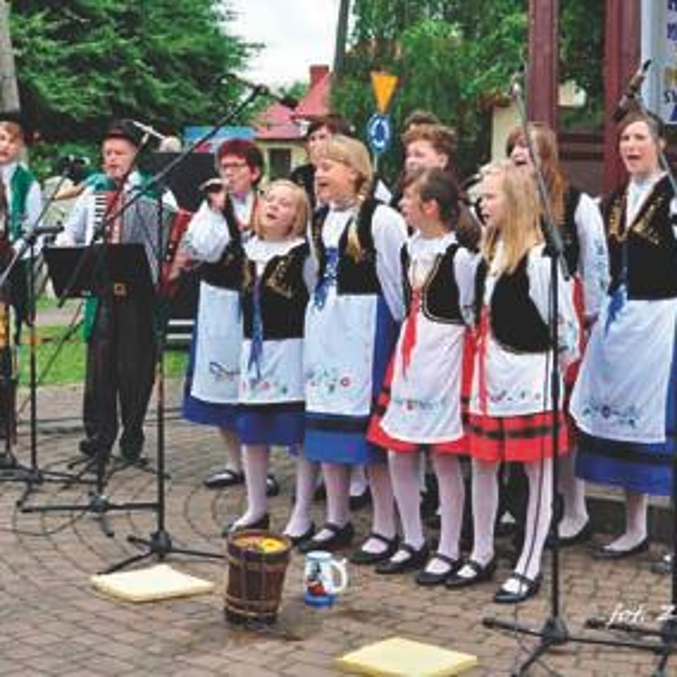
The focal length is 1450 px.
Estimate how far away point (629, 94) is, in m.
5.414
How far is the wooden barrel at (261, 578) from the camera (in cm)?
551.2
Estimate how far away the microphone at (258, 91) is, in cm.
605.5
